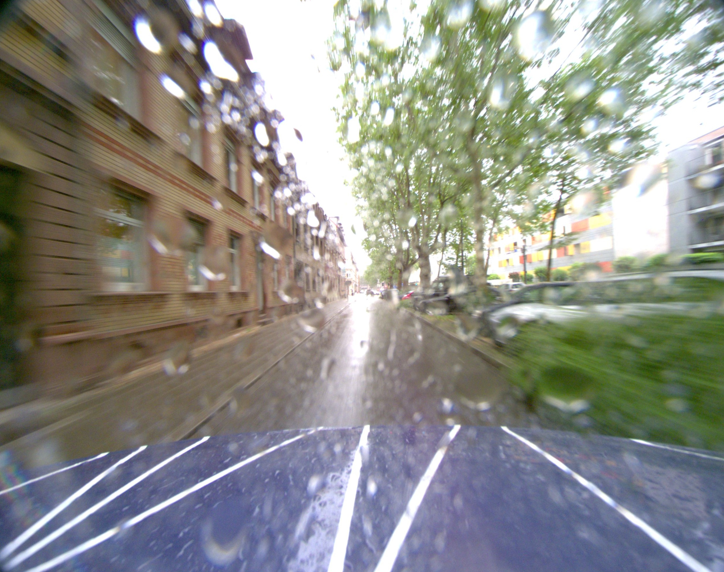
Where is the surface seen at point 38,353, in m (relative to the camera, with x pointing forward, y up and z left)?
(3.63, -0.90, 4.30)

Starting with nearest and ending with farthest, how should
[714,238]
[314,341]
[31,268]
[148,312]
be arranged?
1. [31,268]
2. [148,312]
3. [314,341]
4. [714,238]

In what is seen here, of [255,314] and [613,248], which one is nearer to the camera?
[255,314]

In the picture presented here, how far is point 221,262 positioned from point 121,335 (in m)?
3.87

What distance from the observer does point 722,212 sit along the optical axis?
65.7ft

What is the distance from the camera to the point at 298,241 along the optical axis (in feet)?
57.8

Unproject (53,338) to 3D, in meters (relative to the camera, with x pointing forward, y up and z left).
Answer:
(3.79, -0.73, 4.29)

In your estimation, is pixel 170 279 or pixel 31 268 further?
pixel 170 279

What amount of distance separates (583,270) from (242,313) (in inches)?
1347

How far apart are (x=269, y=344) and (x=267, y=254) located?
5.57 m

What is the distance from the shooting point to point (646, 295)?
10.3 feet

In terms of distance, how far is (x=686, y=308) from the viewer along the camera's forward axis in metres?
2.66

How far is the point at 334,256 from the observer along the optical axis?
38.2m

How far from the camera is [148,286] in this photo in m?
5.63

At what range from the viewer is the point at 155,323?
5.72m

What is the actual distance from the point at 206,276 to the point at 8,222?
13.4 feet

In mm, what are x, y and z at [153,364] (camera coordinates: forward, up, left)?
(5616, -1634, 4322)

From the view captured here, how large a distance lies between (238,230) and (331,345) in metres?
5.41

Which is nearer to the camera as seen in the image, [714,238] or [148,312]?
[148,312]

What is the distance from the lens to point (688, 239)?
69.0 ft

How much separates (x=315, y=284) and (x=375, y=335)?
14763mm

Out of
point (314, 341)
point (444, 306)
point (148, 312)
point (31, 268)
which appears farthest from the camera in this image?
point (444, 306)

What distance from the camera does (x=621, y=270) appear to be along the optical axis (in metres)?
24.3
